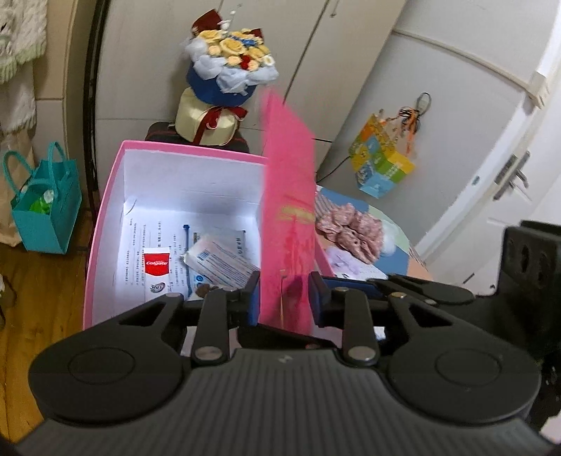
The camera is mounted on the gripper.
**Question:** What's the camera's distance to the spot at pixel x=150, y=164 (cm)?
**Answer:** 28.1 centimeters, roughly.

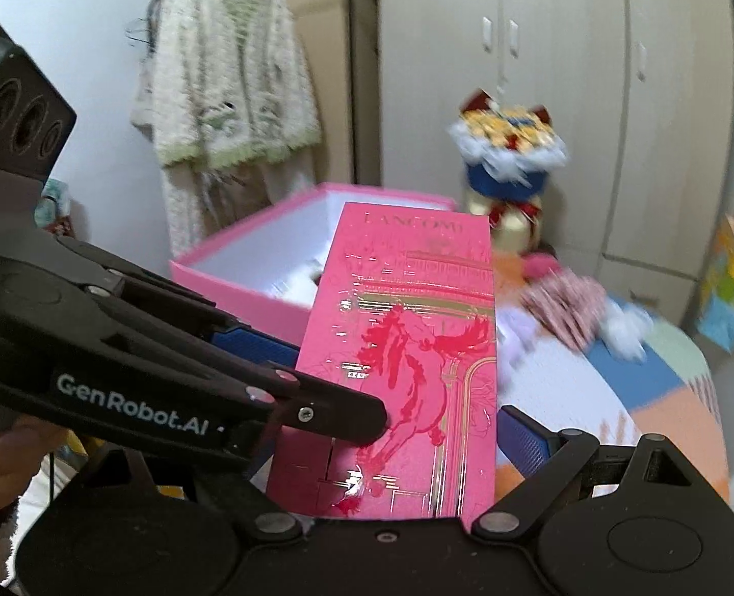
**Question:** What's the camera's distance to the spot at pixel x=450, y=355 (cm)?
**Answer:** 15.4 centimeters, roughly.

